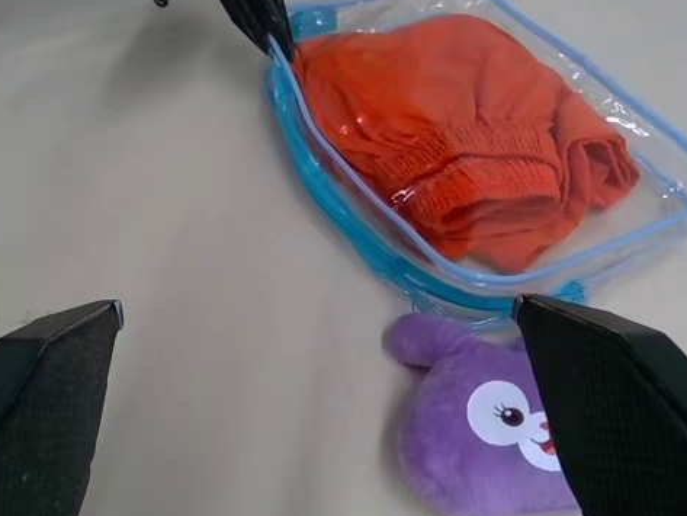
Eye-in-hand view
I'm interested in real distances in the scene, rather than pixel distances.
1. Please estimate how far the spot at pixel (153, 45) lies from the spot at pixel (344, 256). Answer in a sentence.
It comes to 22.0 centimetres.
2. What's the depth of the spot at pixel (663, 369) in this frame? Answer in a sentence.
The spot at pixel (663, 369) sits about 7.1 centimetres away.
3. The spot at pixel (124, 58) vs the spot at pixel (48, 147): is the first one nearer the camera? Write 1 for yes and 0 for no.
0
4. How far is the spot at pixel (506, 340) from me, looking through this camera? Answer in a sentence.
The depth is 27.8 centimetres.
